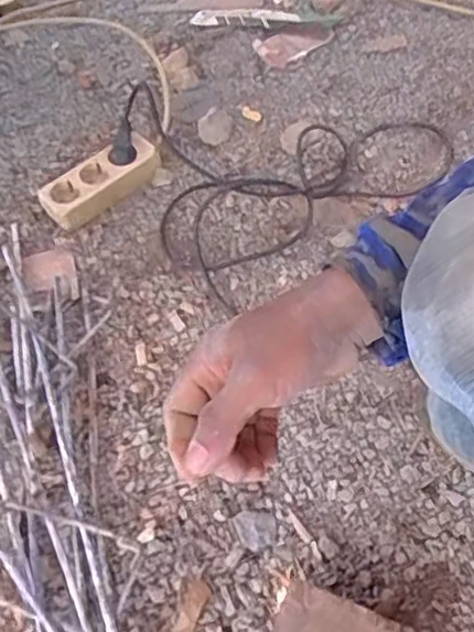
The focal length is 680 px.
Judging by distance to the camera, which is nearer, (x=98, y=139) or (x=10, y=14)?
(x=98, y=139)

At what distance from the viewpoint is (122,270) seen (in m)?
0.817

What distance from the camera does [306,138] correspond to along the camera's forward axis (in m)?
0.907

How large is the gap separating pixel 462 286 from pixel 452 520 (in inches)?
15.35

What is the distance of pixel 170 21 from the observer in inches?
45.39

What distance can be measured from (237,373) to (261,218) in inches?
20.05

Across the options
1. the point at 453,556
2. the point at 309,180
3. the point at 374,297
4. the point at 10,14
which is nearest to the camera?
the point at 374,297

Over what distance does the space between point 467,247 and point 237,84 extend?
0.830 meters

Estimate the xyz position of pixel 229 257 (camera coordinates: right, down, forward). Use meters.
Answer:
(-0.008, -0.072, 0.815)

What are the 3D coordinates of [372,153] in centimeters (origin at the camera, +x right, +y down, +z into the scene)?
(18.4, -22.2, 89.4)

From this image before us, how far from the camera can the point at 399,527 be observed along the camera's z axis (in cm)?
59.6

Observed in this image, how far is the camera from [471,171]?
386mm

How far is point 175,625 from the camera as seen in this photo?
571mm

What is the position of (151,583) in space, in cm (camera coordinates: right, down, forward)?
(-7.0, 22.2, 59.4)

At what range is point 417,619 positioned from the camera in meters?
0.553

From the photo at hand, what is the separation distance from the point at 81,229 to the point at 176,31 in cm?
48.6

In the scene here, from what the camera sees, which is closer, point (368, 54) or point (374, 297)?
point (374, 297)

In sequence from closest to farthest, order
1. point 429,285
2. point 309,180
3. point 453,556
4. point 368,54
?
point 429,285 < point 453,556 < point 309,180 < point 368,54

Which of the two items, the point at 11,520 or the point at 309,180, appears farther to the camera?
the point at 309,180

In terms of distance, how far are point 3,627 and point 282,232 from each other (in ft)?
1.602

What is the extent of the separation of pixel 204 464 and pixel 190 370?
5.6 centimetres

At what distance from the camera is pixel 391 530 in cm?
59.6

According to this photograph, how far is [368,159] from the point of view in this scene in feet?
2.920
